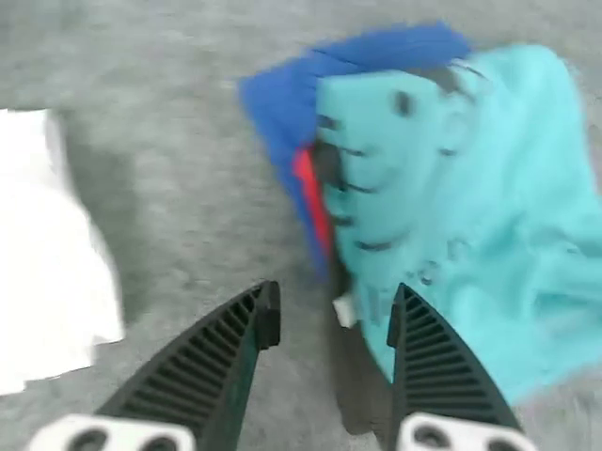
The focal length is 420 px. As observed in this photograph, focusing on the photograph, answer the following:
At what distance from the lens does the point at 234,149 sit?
0.824 feet

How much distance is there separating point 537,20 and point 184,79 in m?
0.241

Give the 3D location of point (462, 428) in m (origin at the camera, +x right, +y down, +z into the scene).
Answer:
(0.026, 0.034, 0.072)

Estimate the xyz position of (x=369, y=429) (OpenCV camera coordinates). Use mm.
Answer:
(30, 104, 217)

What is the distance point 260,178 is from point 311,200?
0.050 meters

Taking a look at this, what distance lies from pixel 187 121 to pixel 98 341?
133 millimetres

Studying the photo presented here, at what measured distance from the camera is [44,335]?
228 millimetres

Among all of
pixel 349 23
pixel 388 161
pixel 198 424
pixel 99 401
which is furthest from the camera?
pixel 349 23

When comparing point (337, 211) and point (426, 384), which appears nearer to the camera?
point (426, 384)

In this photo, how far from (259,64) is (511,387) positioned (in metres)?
0.223

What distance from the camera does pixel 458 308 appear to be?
200 mm

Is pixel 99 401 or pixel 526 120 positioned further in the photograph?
pixel 99 401

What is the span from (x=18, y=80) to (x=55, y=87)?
0.020 meters

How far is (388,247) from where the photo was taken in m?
0.178

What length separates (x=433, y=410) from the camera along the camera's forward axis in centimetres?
8.2

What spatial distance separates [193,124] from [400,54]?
0.125 m

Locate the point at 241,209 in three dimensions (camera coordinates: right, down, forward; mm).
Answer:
(-41, -10, 250)

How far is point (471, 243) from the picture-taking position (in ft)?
0.669

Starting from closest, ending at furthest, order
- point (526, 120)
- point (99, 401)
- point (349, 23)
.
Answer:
1. point (526, 120)
2. point (99, 401)
3. point (349, 23)

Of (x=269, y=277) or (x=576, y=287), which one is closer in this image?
(x=576, y=287)

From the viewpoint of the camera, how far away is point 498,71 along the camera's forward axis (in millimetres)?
193

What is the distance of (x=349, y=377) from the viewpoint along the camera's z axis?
211mm

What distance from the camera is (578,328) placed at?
0.208 meters
